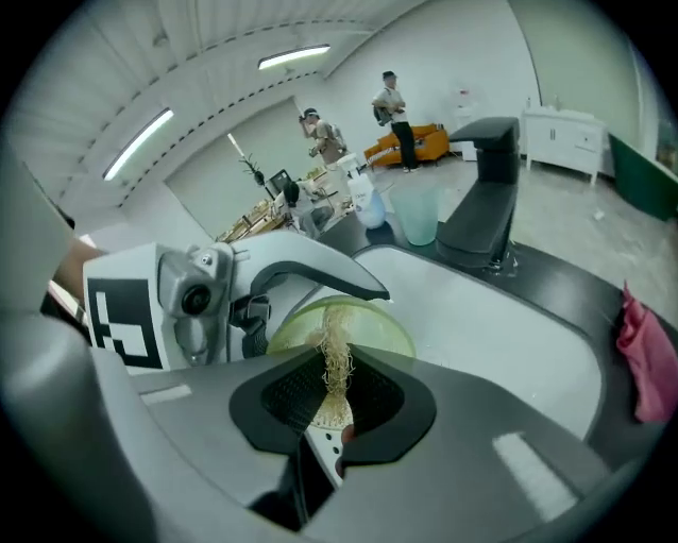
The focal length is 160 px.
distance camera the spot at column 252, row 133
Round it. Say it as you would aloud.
two hundred sixty-four centimetres
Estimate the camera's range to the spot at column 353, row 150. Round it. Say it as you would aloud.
three hundred eighty-three centimetres
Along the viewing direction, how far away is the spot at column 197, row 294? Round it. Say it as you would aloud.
seven centimetres
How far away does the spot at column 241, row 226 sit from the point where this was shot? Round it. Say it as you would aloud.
three hundred thirty-seven centimetres
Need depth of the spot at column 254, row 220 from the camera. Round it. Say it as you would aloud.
three hundred forty-eight centimetres
